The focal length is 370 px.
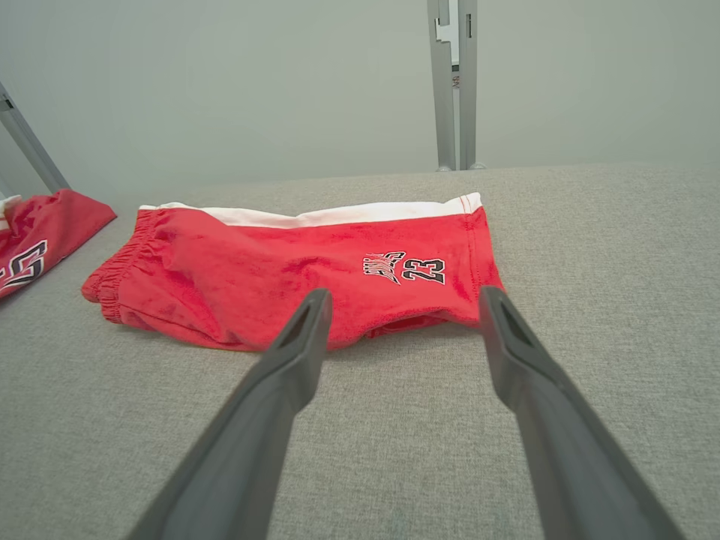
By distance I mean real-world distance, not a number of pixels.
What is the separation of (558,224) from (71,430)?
394 millimetres

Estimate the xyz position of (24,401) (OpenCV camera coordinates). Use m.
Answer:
(-0.241, 0.095, 0.276)

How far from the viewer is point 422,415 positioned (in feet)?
0.67

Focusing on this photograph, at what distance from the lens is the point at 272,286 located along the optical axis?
25.6 centimetres

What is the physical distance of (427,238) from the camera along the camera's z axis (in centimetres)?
31.1

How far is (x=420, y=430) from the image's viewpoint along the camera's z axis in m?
0.20

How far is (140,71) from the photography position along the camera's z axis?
787 millimetres

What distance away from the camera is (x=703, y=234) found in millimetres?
273

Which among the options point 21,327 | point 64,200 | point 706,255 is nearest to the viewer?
point 706,255

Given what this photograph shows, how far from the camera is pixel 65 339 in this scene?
315 mm

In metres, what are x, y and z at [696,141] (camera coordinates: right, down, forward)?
(0.628, -0.241, 0.623)

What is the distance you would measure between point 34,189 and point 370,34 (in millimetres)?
919

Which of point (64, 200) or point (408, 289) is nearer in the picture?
point (408, 289)

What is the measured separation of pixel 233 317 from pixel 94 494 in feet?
0.40

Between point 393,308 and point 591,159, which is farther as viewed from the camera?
point 591,159

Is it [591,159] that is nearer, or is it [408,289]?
[408,289]

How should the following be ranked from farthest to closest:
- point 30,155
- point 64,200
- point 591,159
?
point 30,155 → point 591,159 → point 64,200

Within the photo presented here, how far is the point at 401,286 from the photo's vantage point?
0.807 feet

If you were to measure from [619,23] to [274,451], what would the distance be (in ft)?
2.58

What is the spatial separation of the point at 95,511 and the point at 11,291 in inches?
11.15

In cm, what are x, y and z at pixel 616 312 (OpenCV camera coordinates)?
(16.9, 2.8, 22.9)

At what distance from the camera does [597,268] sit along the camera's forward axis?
0.26m

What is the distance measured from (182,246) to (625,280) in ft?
1.06
